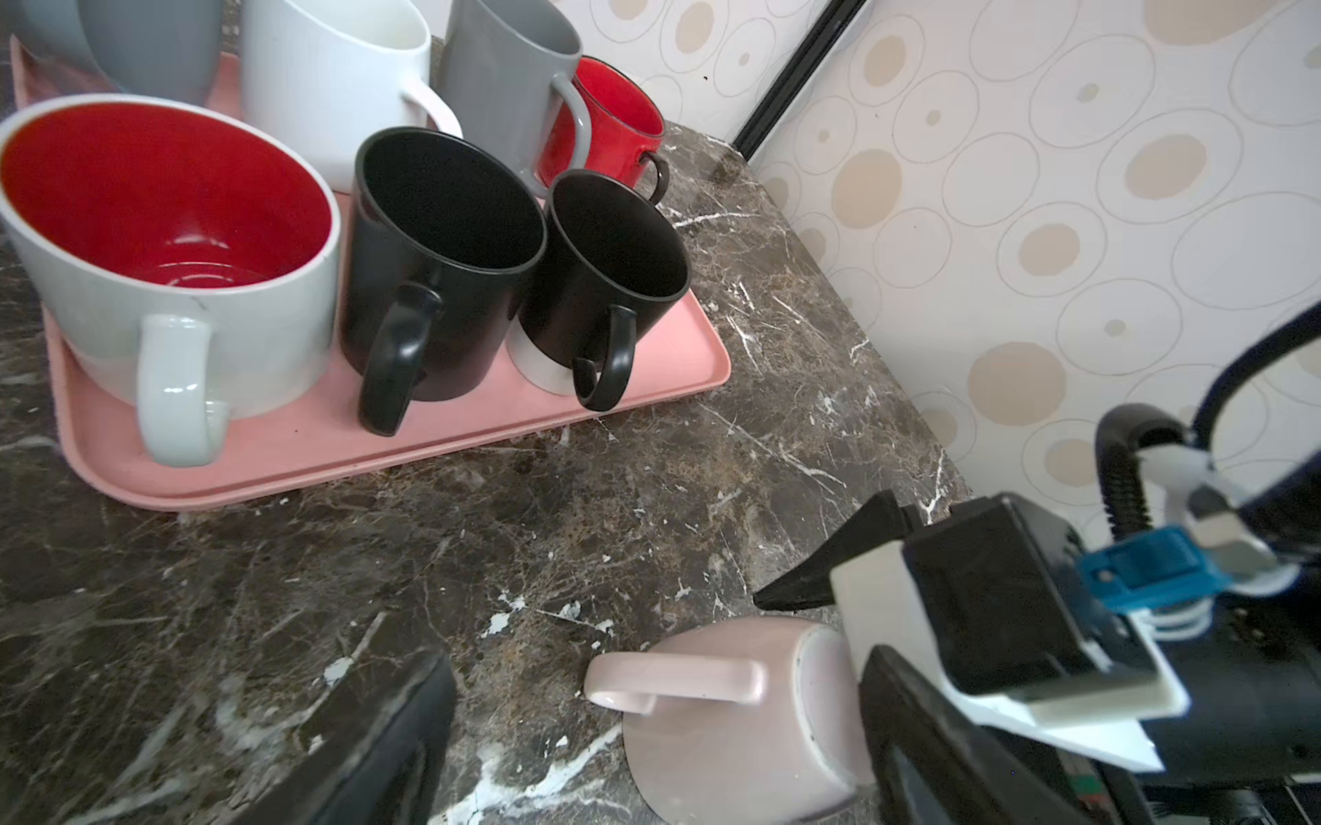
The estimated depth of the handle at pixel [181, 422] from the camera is 14.4 cm.
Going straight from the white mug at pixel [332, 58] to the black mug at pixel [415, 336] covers 16.3 cm.
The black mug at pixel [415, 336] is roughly 7.4 cm across.
